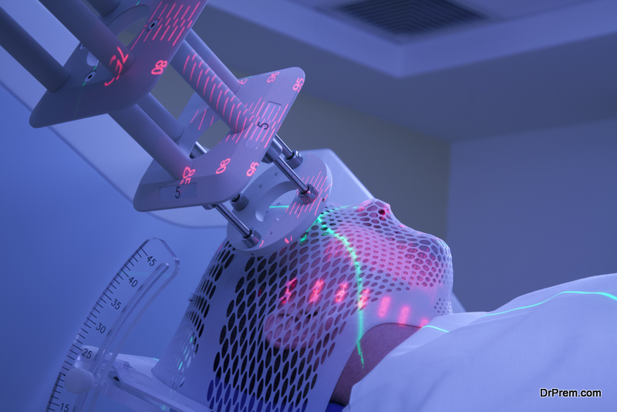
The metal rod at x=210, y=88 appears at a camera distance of 1041 millimeters.
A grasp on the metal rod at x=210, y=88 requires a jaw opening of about 30 millimeters.
